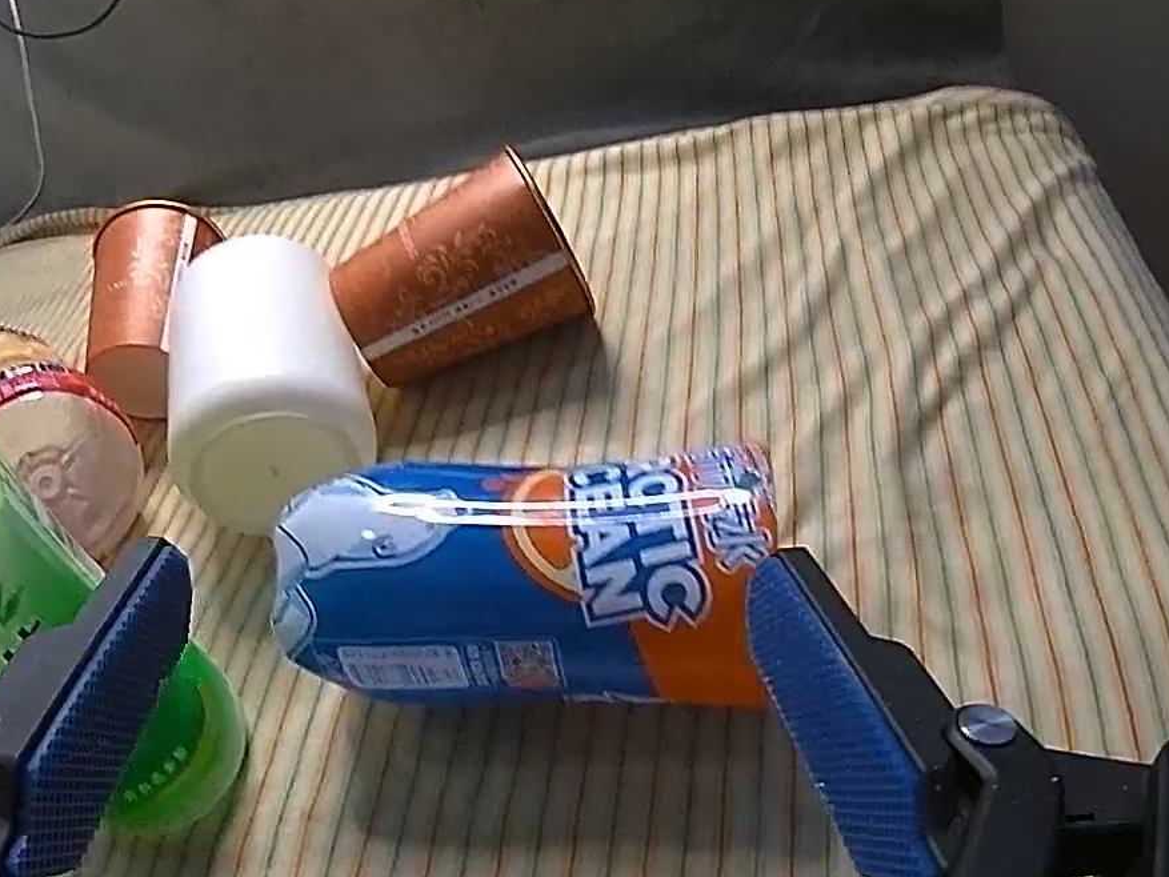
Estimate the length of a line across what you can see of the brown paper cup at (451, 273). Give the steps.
Physical span ≈ 5.8 cm
Edge pixels: (417, 210), (493, 348)
Span in pixels = √((493 − 417)² + (348 − 210)²) = 158 px
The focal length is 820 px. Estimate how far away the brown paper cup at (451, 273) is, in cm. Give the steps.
Depth = focal length × physical span / span in pixels = 820 × 5.8 / 158 = 30.1 cm
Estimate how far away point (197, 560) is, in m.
0.283
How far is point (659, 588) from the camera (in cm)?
16.1
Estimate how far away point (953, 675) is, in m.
0.171
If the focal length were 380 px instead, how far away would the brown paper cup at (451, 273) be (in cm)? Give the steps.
Depth = focal length × physical span / span in pixels = 380 × 5.8 / 158 = 13.9 cm
